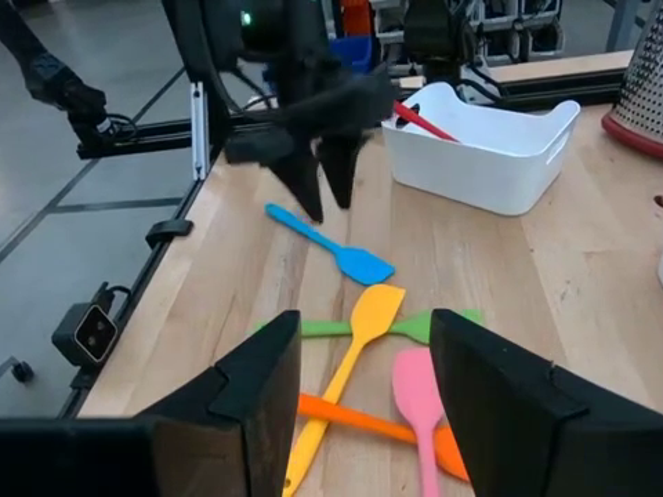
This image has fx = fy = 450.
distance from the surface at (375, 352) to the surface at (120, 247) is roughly 195 centimetres
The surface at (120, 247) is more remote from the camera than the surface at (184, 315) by 158 centimetres.
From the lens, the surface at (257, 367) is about 7 centimetres away.
